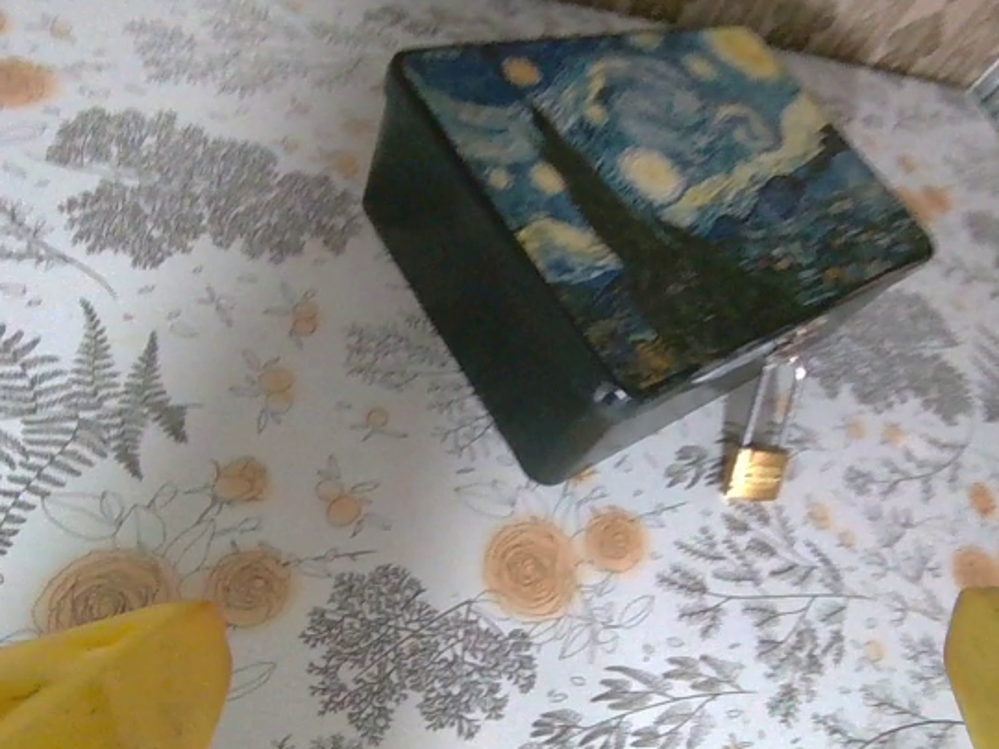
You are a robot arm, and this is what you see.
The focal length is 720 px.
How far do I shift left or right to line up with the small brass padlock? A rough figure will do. right: 3 inches
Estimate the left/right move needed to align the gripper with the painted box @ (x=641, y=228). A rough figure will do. right: 1 inch
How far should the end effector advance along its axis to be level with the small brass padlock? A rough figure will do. ~9 inches
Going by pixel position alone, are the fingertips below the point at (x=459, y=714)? no
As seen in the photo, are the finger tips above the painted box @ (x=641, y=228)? no
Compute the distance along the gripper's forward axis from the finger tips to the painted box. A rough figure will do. ~9 inches
